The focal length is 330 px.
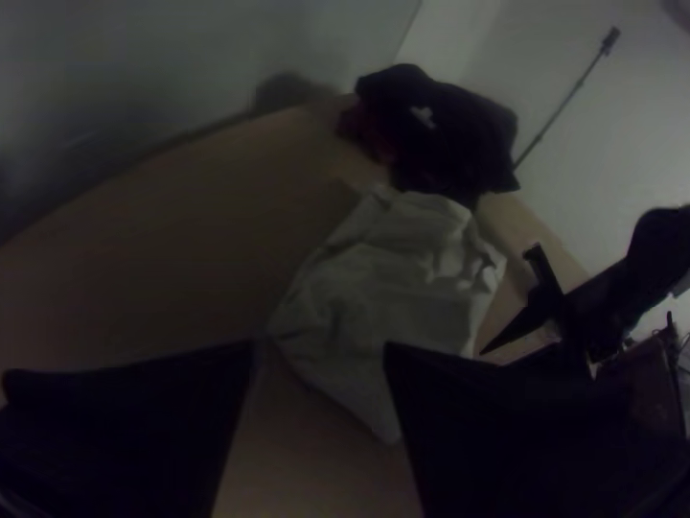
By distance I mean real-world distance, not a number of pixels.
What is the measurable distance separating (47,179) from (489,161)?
70.1cm

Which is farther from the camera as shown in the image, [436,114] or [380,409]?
[436,114]

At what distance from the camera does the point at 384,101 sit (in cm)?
46.4

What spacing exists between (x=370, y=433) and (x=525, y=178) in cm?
134.6

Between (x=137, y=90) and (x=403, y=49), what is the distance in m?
0.878

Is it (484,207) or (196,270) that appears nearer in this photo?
(196,270)

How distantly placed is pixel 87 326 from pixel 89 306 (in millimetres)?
22

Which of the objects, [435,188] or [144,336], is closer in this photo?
[144,336]

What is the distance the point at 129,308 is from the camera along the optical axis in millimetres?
268

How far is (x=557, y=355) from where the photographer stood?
25.9 centimetres

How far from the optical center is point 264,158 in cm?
45.2

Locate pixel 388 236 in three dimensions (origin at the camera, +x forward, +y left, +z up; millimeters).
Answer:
(396, -53, 27)

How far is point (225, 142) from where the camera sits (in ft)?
1.465

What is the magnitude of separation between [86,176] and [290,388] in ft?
1.525

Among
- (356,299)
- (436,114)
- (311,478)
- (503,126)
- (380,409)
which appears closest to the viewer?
(311,478)

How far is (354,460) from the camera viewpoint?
0.873ft

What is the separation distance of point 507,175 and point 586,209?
963mm

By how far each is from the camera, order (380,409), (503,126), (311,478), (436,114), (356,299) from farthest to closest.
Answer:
(503,126)
(436,114)
(356,299)
(380,409)
(311,478)

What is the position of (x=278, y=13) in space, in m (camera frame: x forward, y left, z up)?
(0.488, 0.114, 0.462)

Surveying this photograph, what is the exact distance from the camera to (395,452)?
284 mm

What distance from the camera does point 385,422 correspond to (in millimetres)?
296

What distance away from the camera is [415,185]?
52.1 centimetres

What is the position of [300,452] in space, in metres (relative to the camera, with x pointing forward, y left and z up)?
(0.256, 0.037, -0.171)
